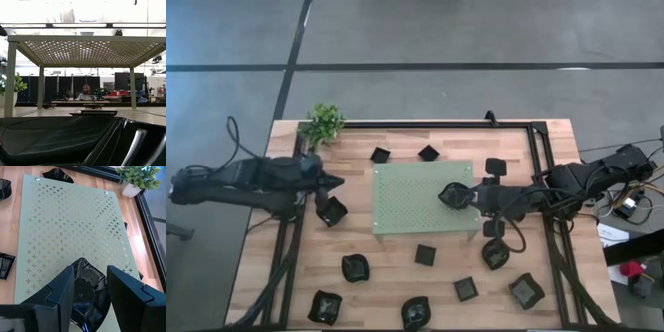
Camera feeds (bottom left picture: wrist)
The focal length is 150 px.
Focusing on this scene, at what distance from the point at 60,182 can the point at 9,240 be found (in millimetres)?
200

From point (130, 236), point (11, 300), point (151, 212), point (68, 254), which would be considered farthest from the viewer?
point (151, 212)

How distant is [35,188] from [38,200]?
3.3 cm

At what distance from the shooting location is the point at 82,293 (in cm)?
22.5

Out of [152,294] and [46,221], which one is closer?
[152,294]

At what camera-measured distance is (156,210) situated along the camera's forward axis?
227.3 cm

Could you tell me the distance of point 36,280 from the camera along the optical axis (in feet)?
0.747

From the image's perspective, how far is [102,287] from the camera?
0.761 feet

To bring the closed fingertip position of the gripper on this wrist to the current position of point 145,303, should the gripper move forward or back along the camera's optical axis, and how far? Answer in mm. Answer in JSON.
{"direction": "back", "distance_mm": 49}

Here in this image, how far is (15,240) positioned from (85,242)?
21.3cm

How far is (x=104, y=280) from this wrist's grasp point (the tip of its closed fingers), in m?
0.132

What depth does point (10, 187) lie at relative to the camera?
44.5cm

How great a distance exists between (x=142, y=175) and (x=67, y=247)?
46.8 centimetres

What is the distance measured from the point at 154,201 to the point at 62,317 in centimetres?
268.1

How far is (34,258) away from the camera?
0.242 m

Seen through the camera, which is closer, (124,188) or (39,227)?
(39,227)

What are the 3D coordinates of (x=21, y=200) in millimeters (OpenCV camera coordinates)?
(-116, -91, 282)

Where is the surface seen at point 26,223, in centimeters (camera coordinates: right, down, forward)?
(-10.0, -4.5, 26.4)

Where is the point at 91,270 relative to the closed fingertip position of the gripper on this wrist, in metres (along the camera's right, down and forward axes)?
(0.006, 0.017, 0.131)

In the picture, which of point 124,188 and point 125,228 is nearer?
point 125,228

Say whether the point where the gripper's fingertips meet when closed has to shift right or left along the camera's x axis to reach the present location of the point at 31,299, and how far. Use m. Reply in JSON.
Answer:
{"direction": "left", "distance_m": 0.029}

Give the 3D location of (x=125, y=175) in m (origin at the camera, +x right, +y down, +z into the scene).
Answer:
(0.165, -0.283, 0.583)

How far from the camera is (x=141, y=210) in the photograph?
64.5cm

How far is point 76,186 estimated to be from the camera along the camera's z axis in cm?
35.7

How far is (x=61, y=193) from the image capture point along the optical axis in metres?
0.328

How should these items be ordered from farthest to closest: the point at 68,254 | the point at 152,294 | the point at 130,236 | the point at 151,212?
the point at 151,212, the point at 130,236, the point at 68,254, the point at 152,294

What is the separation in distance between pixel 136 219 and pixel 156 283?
0.263 meters
